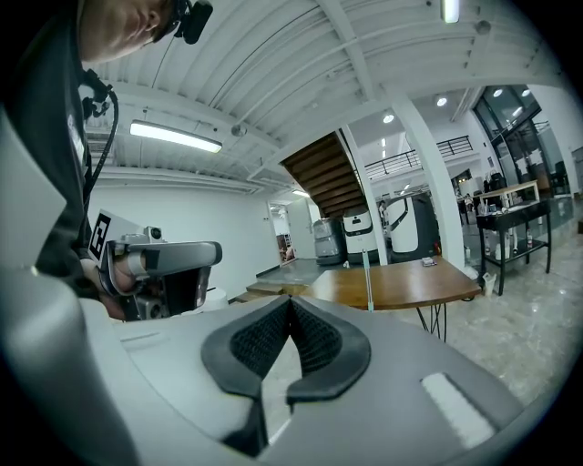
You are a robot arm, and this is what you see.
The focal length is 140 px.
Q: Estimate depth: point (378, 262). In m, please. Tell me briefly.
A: The depth of point (378, 262) is 2.25 m.
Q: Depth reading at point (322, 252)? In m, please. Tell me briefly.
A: The distance from the camera to point (322, 252) is 3.11 m.
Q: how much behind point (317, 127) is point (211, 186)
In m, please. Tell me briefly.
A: Point (211, 186) is farther from the camera than point (317, 127) by 0.81 m.
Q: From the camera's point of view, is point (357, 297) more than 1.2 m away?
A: No
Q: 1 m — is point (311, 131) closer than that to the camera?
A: No
